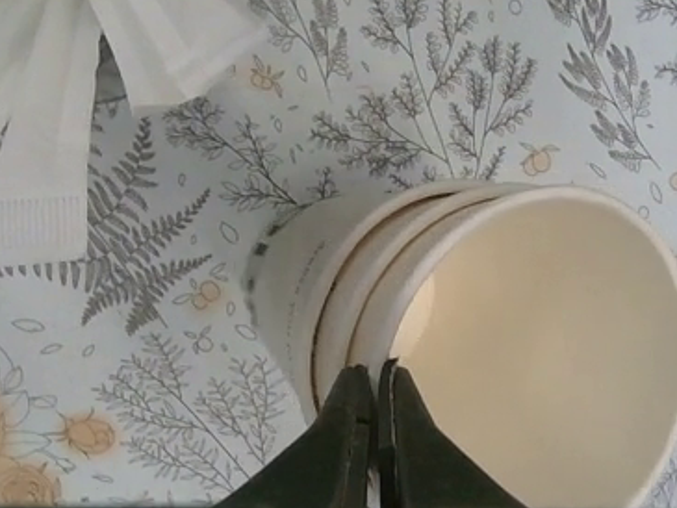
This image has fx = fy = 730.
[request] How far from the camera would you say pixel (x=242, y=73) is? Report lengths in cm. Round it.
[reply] about 31 centimeters
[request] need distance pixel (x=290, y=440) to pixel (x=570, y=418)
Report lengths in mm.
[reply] about 179 millimeters
